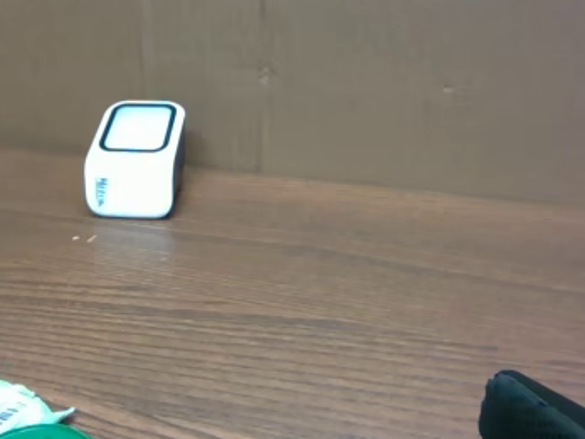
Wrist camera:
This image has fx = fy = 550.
Prompt: If I'm looking through this camera, how far away is pixel [532, 300]?
Response: That's 455 millimeters.

Prompt: Does the camera see pixel [120, 177] from a shorter distance than pixel [332, 419]?
Response: No.

Prompt: How far away does pixel [563, 253] sit from the point where this was shot?
Response: Maybe 523 millimeters.

Prompt: What is the true 3D distance from pixel [563, 253] to pixel [256, 10]?
Response: roughly 381 millimeters

Prompt: For the log: distance between pixel [9, 214] and pixel [120, 177]?
Response: Estimated: 131 millimeters.

Prompt: Find the depth of pixel [256, 10].
Response: About 574 millimeters from the camera.

